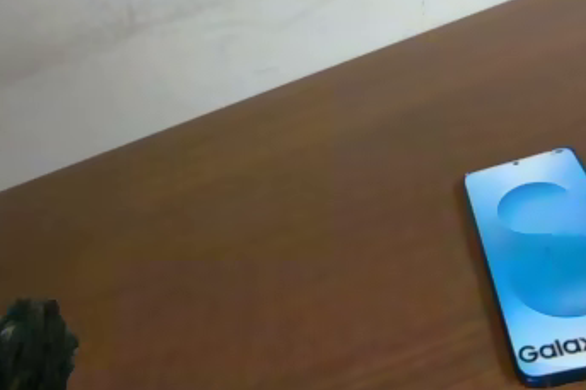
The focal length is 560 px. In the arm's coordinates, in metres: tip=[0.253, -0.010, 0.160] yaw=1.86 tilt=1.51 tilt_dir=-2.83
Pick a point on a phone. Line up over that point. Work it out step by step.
Phone: at (556, 240)
Spot straight below the gripper: below the image
Gap right in the image ≈ 0.074 m
Gap up in the image ≈ 0.169 m
Image right, in the arm's axes = (cos(yaw), sin(yaw)) = (cos(1.86), sin(1.86)) = (-0.285, 0.958)
Image up, in the arm's axes = (-sin(yaw), cos(yaw)) = (-0.958, -0.285)
Move = gap right · image right + gap up · image up = 0.074 · (-0.285, 0.958) + 0.169 · (-0.958, -0.285) = (-0.183, 0.023) m
New position = tip + move = (0.253, -0.010) + (-0.183, 0.023) = (0.070, 0.013) m
Distance to move = √((-0.183)² + 0.023²) = 0.184 m
Already lined up (within 0.02 m)? 0.184 ≥ 0.02, so no
